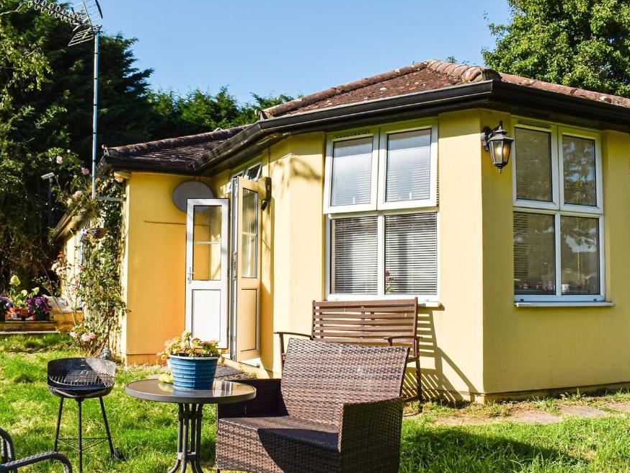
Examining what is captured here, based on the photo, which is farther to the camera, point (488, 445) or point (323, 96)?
point (323, 96)

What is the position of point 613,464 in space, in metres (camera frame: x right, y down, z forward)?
(1.96, 1.49, 4.12)

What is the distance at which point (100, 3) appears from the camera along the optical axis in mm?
12115

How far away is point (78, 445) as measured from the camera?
4533 millimetres

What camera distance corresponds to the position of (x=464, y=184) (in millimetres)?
6402

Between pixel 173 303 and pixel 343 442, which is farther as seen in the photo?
pixel 173 303

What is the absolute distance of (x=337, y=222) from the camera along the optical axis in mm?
7214

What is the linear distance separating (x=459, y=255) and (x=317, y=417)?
2.71 m

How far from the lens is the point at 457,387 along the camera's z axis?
632 centimetres

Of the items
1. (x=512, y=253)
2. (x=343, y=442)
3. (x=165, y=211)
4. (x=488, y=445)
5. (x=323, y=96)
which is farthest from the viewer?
(x=165, y=211)

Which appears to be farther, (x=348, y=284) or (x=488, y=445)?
(x=348, y=284)

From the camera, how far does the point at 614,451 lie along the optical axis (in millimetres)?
4325

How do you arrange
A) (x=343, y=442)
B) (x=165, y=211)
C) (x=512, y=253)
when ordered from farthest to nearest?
(x=165, y=211) → (x=512, y=253) → (x=343, y=442)

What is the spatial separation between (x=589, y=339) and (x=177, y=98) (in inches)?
976

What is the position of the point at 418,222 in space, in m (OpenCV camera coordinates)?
(1.12, -0.15, 6.72)

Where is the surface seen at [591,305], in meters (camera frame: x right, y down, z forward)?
(3.04, 0.75, 6.87)

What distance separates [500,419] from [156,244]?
19.5 ft

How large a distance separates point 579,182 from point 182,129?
21.6m

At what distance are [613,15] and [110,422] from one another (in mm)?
13939

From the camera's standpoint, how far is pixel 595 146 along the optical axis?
7216mm

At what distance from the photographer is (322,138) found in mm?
7214

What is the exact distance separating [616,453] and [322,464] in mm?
2145

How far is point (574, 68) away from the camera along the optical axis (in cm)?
1403
